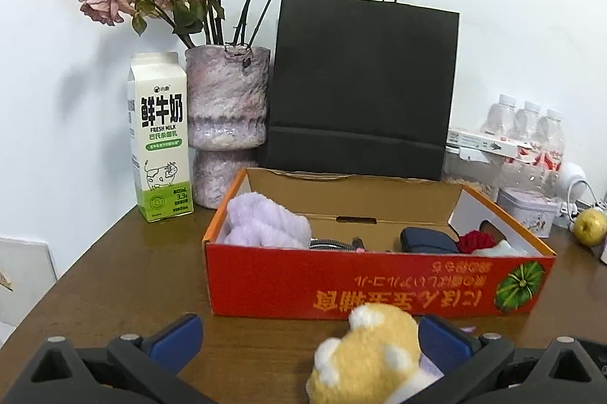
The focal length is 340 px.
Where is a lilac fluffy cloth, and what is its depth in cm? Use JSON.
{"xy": [263, 224], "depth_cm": 25.4}
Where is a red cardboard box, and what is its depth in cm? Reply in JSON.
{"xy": [376, 285], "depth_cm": 26.2}
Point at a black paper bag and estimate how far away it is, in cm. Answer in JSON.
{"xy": [360, 90], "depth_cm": 42.1}
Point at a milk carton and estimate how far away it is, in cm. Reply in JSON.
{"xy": [161, 135], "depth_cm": 39.6}
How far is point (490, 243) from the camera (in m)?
0.370
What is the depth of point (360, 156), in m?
0.454
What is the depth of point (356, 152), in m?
0.452
